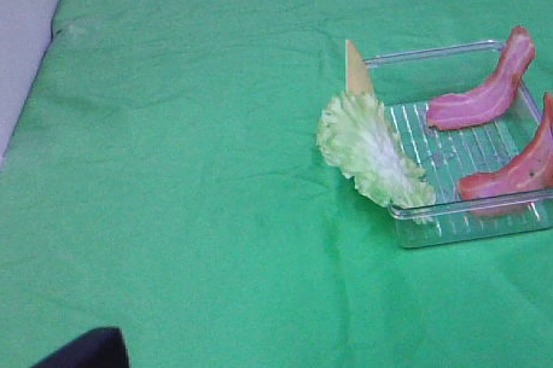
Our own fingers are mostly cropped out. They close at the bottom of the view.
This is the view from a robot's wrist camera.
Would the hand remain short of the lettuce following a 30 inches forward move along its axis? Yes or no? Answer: No
